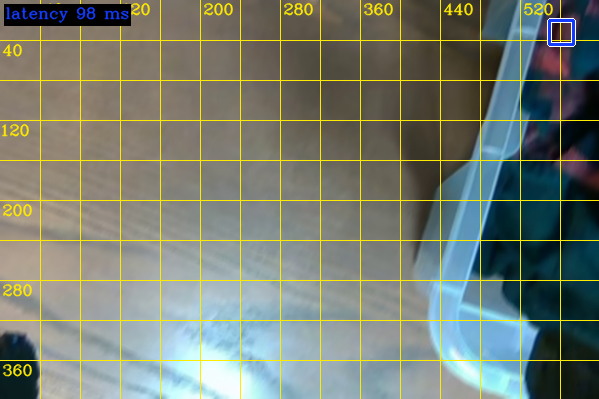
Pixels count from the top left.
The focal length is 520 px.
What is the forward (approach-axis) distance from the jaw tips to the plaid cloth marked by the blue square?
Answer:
Around 156 mm.
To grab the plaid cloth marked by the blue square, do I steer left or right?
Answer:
Right.
